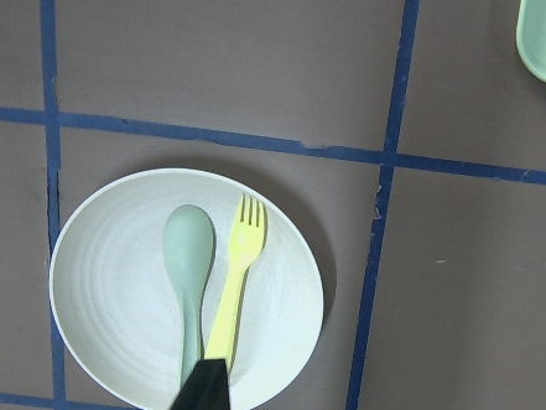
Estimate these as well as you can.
Question: What is the depth value of the fork located at (235, 287)?
Answer: Approx. 17.1 in.

Question: Determine the left-right offset of the plate located at (115, 309) from the fingertips.
Answer: Left: 8.1 in.

Question: The plate located at (115, 309) — depth?
Answer: Approx. 17.6 in.

Question: Estimate the left/right move needed to align the gripper with the fork located at (235, 287).
Answer: Left: 4.3 in.

